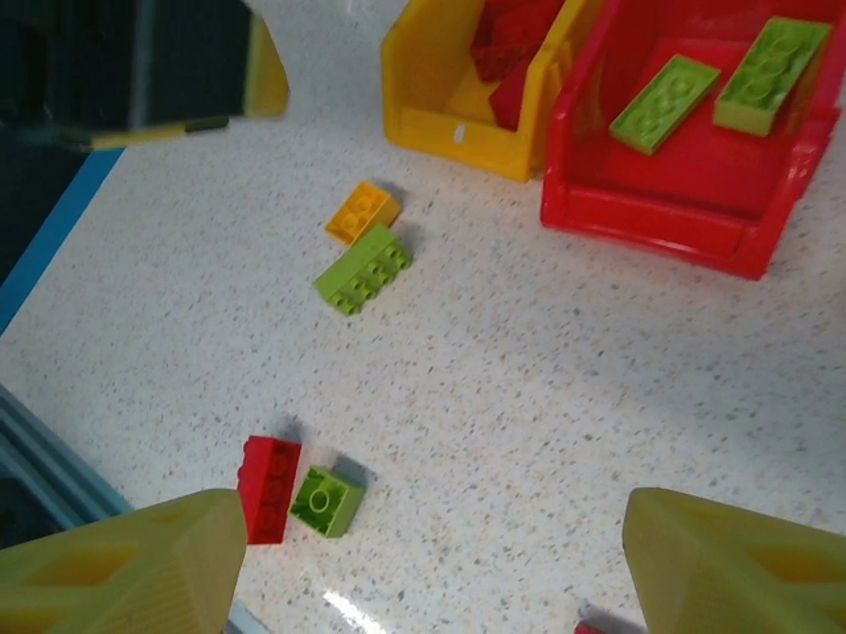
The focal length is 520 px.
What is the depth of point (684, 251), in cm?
26.8
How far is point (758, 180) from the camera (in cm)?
29.4
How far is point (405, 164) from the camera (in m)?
0.40
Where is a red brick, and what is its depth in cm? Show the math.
Pixel: (267, 490)
Opposite edges: (252, 544), (275, 437)
Apparent span = √((275 - 252)² + (544 - 437)²) = 109 px
Actual span ≈ 6.3 cm
Distance from the camera = focal length × actual span / apparent span = 520 × 6.3 / 109 = 30.1 cm
